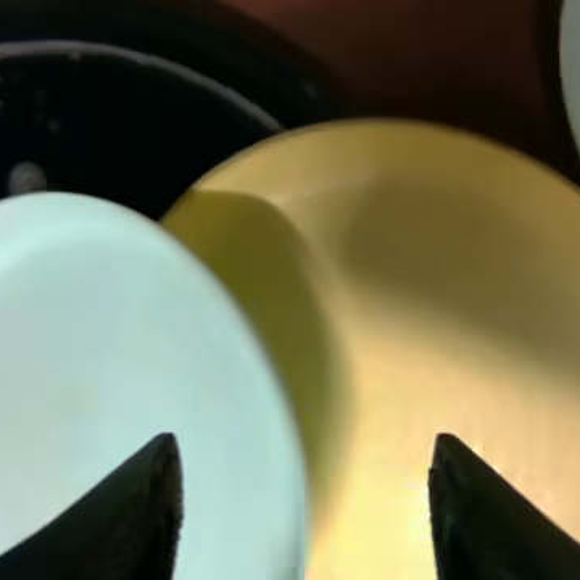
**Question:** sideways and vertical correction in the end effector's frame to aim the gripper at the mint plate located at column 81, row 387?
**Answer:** left by 84 mm and down by 46 mm

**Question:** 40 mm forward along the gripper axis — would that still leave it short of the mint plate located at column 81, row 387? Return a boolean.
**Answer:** true

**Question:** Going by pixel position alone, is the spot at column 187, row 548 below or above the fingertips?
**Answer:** below

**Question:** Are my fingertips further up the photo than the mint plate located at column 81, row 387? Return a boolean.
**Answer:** false

